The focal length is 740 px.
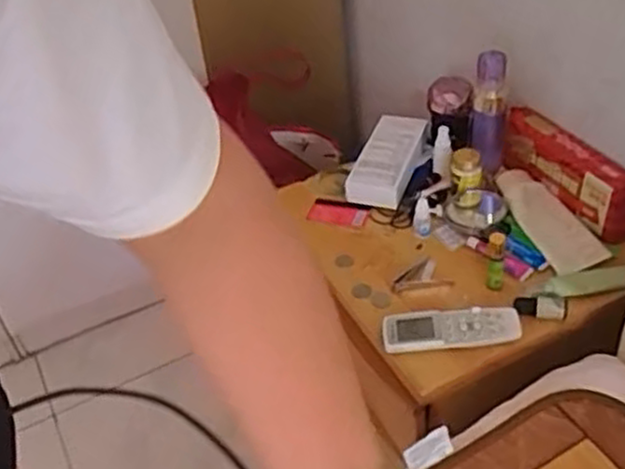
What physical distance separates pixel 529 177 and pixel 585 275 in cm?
18.9

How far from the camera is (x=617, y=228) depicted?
3.069 feet

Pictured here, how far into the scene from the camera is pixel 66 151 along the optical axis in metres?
0.285

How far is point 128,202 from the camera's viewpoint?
1.023 ft

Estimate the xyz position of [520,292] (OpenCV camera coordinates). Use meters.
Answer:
(0.252, 0.071, 0.886)

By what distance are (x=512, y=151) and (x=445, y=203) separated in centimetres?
12.8

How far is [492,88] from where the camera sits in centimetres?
99.4

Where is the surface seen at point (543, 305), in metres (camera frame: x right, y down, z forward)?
(0.272, 0.083, 0.861)

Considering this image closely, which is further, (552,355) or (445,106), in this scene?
(445,106)

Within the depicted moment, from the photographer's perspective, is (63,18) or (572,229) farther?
(572,229)

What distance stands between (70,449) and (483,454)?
873 mm

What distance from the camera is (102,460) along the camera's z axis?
4.334ft

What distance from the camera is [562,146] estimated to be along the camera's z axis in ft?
3.242

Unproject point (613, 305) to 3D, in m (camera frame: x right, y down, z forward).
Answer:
(0.355, 0.083, 0.861)

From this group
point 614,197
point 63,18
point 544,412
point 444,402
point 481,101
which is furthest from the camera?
point 481,101

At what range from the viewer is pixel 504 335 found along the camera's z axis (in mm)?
834

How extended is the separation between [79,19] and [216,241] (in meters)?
0.157

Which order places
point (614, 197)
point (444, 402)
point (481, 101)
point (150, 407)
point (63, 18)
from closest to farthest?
point (63, 18), point (444, 402), point (614, 197), point (481, 101), point (150, 407)

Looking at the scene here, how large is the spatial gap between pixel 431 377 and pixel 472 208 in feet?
0.990

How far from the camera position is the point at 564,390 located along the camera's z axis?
744 millimetres

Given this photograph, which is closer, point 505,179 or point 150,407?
point 505,179

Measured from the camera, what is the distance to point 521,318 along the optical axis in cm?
85.9

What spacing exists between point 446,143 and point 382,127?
0.104 meters
